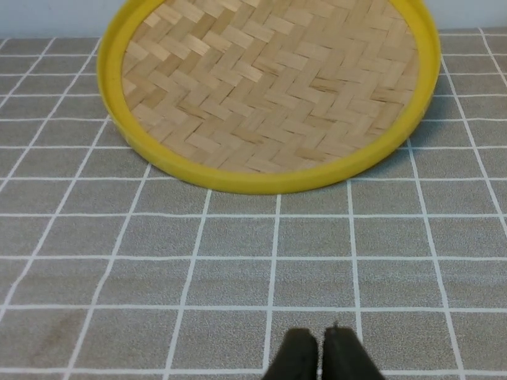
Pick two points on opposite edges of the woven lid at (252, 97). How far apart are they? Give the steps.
True span ≈ 23.5 cm
Endpoints: (102, 97), (431, 97)
Span in the image = 431 - 102 = 329 px
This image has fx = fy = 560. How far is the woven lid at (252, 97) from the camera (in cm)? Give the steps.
Distance from the camera = focal length × true span / span in the image = 560 × 23.5 / 329 = 40.0 cm
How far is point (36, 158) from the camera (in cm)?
39.9
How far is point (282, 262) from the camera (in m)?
0.322
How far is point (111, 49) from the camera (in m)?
0.424
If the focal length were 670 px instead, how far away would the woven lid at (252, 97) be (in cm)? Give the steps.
Distance from the camera = focal length × true span / span in the image = 670 × 23.5 / 329 = 47.9 cm
